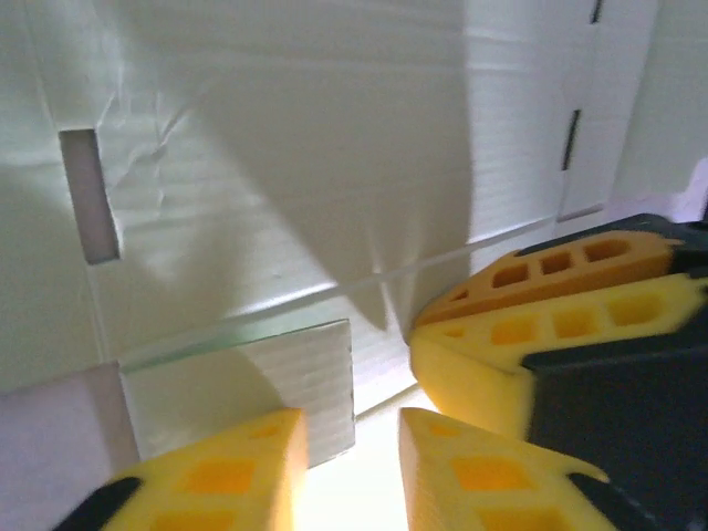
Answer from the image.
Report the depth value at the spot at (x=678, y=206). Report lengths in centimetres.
25.4 centimetres.
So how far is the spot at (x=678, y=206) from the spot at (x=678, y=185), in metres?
0.017 metres.
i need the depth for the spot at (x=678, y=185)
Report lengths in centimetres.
24.3 centimetres.
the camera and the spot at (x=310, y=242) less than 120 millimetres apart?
Yes.
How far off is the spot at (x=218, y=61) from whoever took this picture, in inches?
2.8 inches.
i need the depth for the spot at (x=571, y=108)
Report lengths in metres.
0.146 metres.
